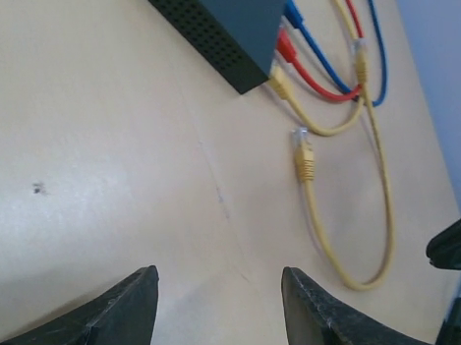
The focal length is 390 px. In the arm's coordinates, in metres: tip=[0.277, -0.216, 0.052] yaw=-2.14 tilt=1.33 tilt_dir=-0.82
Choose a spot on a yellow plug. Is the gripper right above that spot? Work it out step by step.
Yellow plug: at (305, 156)
Going straight down, the gripper lands at: (150, 289)
Gap right in the image ≈ 0.120 m
Gap up in the image ≈ 0.115 m
Image right, in the arm's axes = (cos(yaw), sin(yaw)) = (cos(-2.14), sin(-2.14)) = (-0.539, -0.842)
Image up, in the arm's axes = (-sin(yaw), cos(yaw)) = (0.842, -0.539)
Move = gap right × image right + gap up × image up = 0.120 × (-0.539, -0.842) + 0.115 × (0.842, -0.539) = (0.032, -0.163) m
New position = tip + move = (0.277, -0.216) + (0.032, -0.163) = (0.309, -0.379) m
Length of the move = √(0.032² + (-0.163)²) = 0.166 m
Lined up (within 0.02 m)? 0.166 ≥ 0.02, so no
